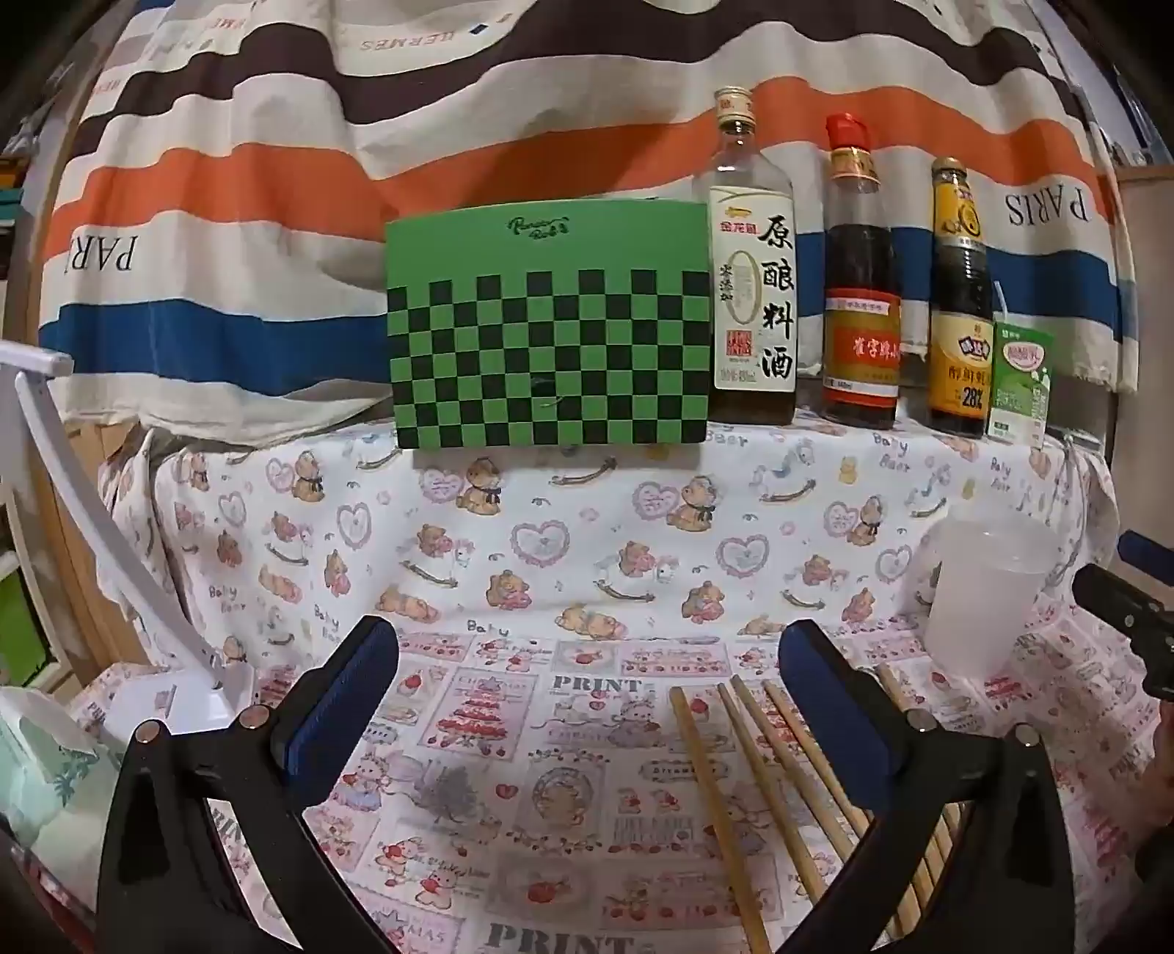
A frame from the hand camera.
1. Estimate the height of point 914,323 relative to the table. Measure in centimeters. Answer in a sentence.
Measured up from the table, point 914,323 is at 23.8 cm.
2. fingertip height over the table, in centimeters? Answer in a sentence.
To bring its tips level with the table, the hand must descend 11.8 cm.
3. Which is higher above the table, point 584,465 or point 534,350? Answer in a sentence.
The one that's higher is point 534,350.
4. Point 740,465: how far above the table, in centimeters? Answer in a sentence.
Point 740,465 is 12.6 cm above the table.
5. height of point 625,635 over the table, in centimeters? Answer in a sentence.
Measured up from the table, point 625,635 is at 0.0 cm.
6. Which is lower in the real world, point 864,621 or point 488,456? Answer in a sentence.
The one that's lower is point 864,621.
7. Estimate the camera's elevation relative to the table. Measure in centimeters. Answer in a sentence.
The lens's height over the table is 18.9 cm.
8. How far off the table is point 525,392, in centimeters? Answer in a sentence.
Point 525,392 is 17.2 cm above the table.
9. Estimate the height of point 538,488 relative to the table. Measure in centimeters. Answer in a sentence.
Relative to the table, the height of point 538,488 is 11.2 cm.
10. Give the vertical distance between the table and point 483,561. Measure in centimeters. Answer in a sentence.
Relative to the table, the height of point 483,561 is 6.2 cm.
